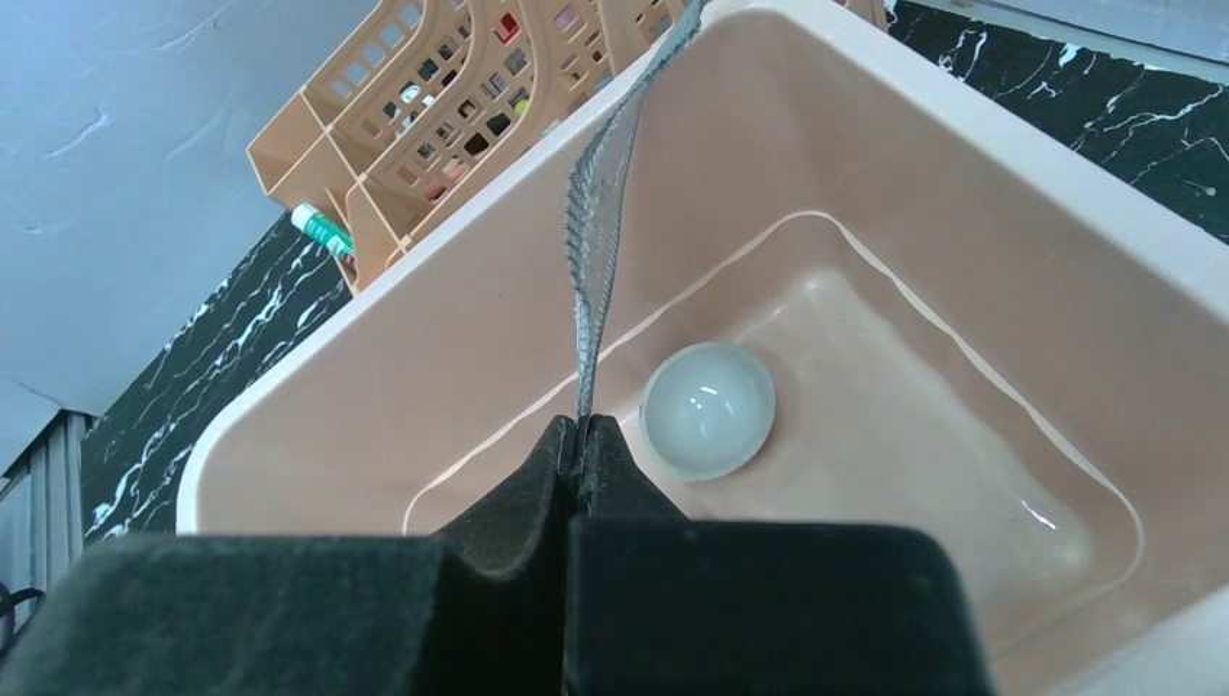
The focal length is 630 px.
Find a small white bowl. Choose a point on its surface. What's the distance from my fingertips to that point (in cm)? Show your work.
Where the fingertips would meet: at (580, 427), depth ≈ 14.9 cm
Small white bowl: at (710, 392), depth ≈ 28.7 cm
Forward = object depth − fingertip depth = 28.7 − 14.9 = 13.8 cm
Right of the fingertips ≈ 5.2 cm
Down from the fingertips ≈ 0.0 cm
Total distance = √(forward² + right² + down²) = √(13.8² + 5.2² + 0.0²) = 14.7 cm
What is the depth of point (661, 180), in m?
0.24
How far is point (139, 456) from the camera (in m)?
0.55
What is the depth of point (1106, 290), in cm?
13.6
